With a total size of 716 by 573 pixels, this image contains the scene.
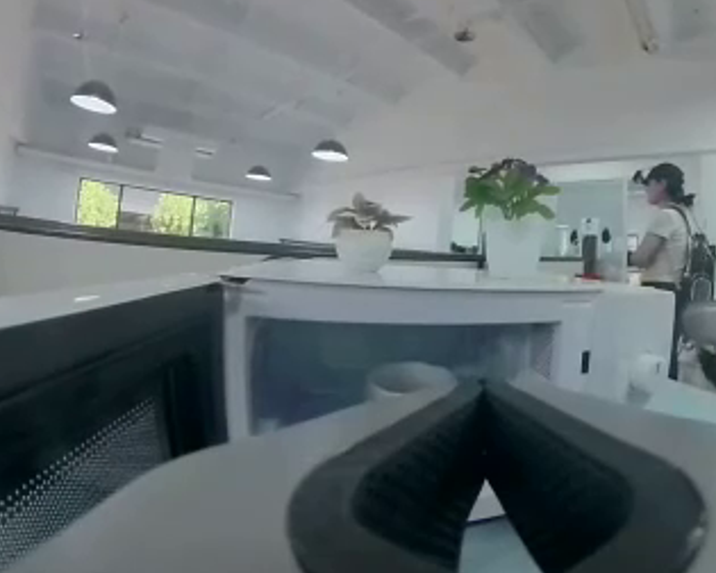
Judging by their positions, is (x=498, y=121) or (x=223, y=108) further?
(x=223, y=108)

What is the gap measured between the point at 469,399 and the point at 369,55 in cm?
504.7

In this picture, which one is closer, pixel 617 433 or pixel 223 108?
pixel 617 433

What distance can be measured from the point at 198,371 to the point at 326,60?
5.09 m

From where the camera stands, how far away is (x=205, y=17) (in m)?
3.40

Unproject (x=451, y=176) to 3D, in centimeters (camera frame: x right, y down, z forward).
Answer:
(127.0, -154.5, 454.9)

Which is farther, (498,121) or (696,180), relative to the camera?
(498,121)

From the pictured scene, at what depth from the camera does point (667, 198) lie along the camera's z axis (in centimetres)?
133.8

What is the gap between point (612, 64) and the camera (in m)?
2.61

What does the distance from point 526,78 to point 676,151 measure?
86.04 inches

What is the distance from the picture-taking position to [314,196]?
20.346 ft

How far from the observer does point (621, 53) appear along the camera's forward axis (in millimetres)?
2492

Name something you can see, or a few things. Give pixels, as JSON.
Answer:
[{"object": "cup", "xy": [408, 380]}]

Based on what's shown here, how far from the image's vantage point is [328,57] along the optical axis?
13.780 ft

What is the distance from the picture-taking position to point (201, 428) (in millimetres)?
246

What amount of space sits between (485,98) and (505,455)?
16.276 feet

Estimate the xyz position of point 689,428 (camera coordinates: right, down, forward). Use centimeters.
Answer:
(7.2, 3.9, 5.6)

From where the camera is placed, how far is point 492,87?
3.89 m
